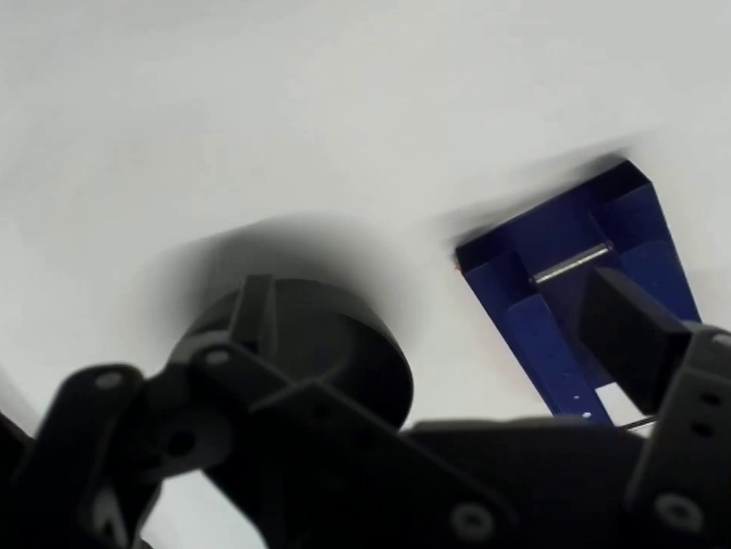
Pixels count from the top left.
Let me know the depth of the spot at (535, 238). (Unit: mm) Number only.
376
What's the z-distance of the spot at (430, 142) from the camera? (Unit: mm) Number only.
362
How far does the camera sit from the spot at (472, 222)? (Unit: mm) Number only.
394
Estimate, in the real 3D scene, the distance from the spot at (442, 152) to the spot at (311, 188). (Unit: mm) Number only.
89
